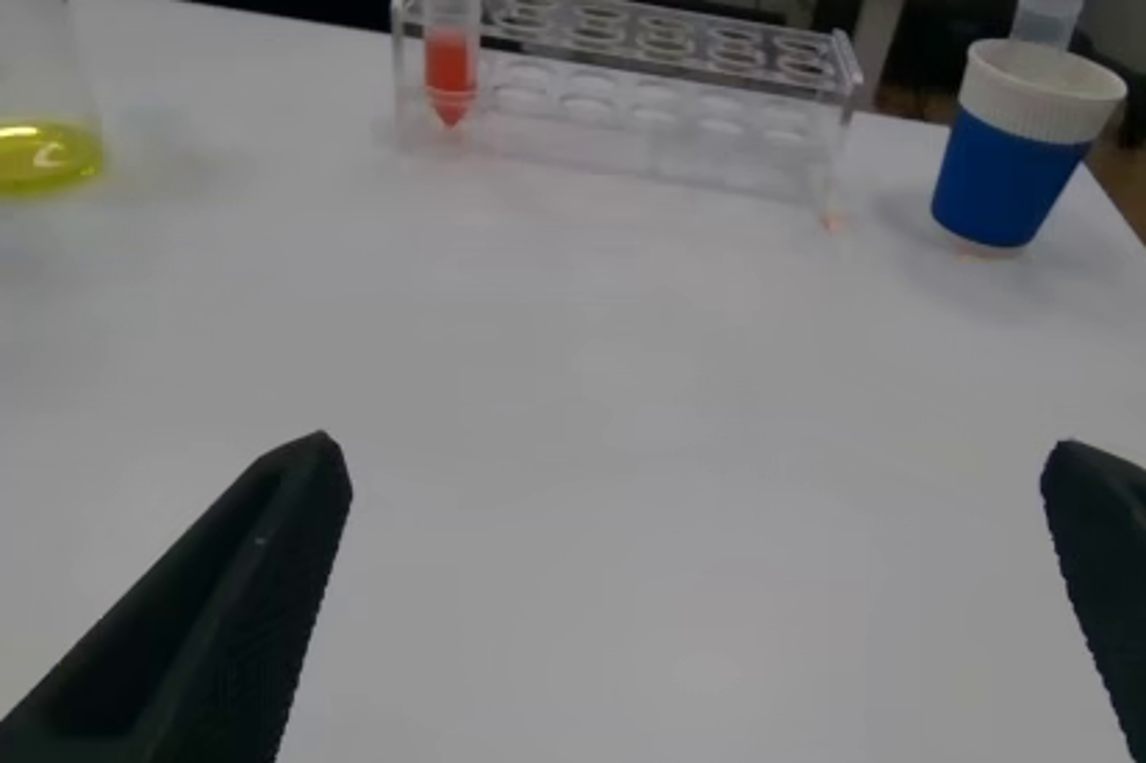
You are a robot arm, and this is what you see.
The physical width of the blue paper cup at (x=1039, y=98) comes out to 65 mm.
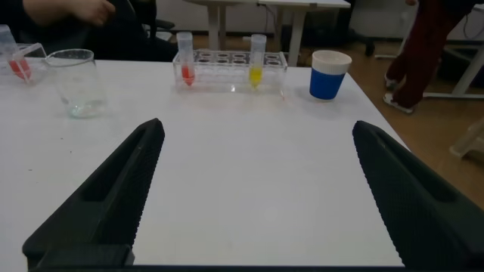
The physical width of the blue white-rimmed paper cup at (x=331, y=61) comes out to 63 mm.
